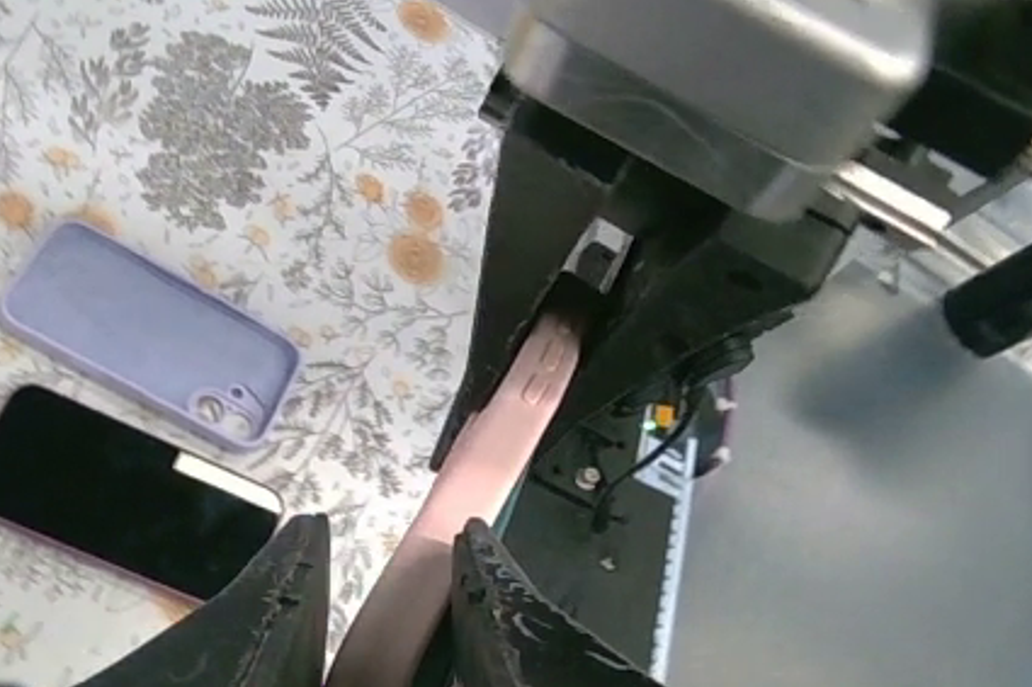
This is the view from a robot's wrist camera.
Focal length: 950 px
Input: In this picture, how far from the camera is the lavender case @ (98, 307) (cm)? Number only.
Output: 49.8
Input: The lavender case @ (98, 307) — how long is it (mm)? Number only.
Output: 150
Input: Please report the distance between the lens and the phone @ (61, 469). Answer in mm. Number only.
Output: 452
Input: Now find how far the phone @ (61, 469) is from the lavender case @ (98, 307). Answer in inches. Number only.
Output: 3.7
